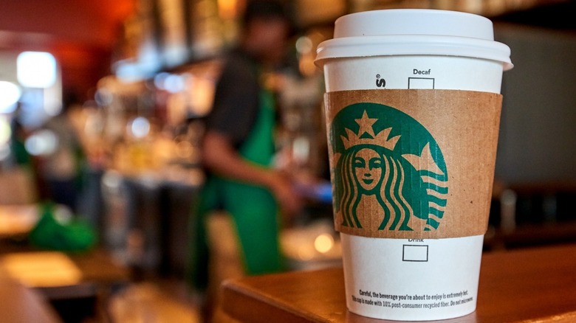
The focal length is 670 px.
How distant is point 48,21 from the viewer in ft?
6.24

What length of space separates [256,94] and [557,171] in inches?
55.1

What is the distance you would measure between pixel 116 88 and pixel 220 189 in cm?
776

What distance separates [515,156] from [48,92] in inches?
486

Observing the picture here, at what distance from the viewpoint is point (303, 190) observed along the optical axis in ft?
14.1

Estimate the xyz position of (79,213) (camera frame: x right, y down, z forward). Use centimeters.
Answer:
(-235, 59, 757)

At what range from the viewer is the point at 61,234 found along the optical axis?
2.85 m

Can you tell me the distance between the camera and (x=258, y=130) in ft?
9.39

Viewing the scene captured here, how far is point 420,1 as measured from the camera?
3943mm

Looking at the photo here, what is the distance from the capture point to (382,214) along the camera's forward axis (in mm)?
688

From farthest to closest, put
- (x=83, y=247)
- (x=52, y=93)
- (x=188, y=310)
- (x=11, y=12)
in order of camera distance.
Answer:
(x=52, y=93) > (x=188, y=310) > (x=83, y=247) > (x=11, y=12)

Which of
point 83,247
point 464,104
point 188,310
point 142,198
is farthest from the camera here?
point 142,198

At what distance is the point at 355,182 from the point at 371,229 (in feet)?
0.17

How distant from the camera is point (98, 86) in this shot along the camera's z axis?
10.1 meters

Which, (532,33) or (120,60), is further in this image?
(120,60)

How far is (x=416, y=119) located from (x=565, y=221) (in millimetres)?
2387

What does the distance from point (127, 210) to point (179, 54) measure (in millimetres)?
1885

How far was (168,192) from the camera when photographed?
21.1 ft

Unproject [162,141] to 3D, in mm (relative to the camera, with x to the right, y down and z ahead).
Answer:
(-1505, -234, 8047)

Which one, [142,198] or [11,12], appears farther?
[142,198]

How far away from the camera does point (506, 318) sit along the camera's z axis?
25.9 inches

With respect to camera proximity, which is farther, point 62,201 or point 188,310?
point 62,201

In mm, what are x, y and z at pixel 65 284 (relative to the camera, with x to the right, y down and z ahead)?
(-724, 400, 2188)
